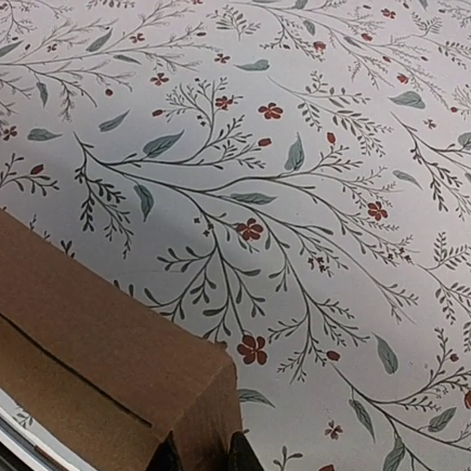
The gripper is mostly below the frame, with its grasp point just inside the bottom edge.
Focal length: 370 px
Prompt: What lateral and vertical jog brings the TCP onto the line toward the cardboard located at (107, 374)?
Response: 0.022 m left and 0.028 m up

Prompt: What distance separates the cardboard from the camera?
Response: Approximately 0.082 m

